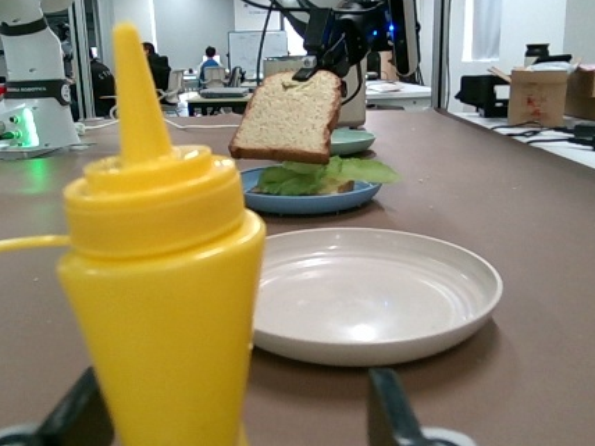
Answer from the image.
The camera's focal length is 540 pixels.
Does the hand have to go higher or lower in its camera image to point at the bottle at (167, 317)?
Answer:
Up
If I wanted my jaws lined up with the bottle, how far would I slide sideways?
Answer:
Left 1.1 centimeters
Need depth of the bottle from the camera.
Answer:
9.9 centimeters
